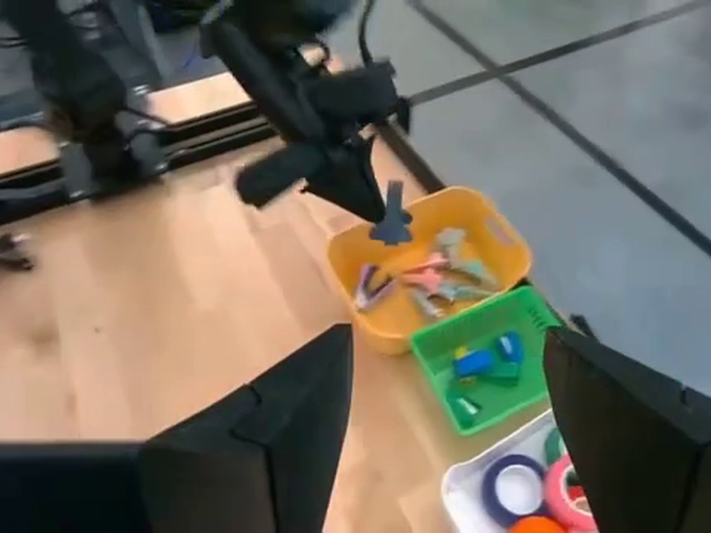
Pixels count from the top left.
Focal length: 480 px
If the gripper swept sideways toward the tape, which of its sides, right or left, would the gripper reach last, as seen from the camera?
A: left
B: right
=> B
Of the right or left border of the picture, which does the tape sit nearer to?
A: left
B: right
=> B
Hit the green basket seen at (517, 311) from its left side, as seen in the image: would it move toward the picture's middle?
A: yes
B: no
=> B
